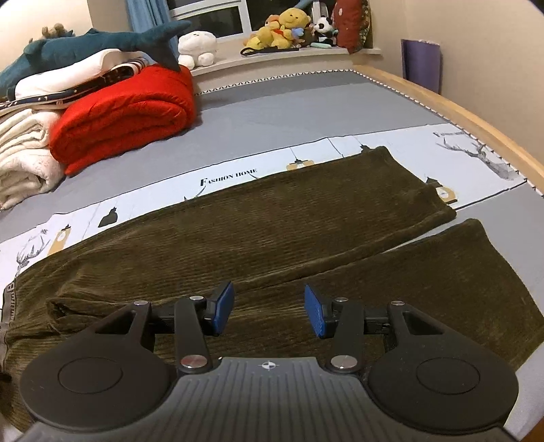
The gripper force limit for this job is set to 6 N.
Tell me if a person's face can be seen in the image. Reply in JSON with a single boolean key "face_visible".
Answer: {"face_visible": false}
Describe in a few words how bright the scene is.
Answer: Brightly and evenly lit
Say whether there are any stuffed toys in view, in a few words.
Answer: Yes, there are stuffed toys
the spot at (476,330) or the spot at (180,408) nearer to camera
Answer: the spot at (180,408)
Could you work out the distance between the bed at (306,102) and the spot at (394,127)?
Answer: about 14 inches
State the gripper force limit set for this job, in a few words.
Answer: 6 N
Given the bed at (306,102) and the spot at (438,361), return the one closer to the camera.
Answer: the spot at (438,361)
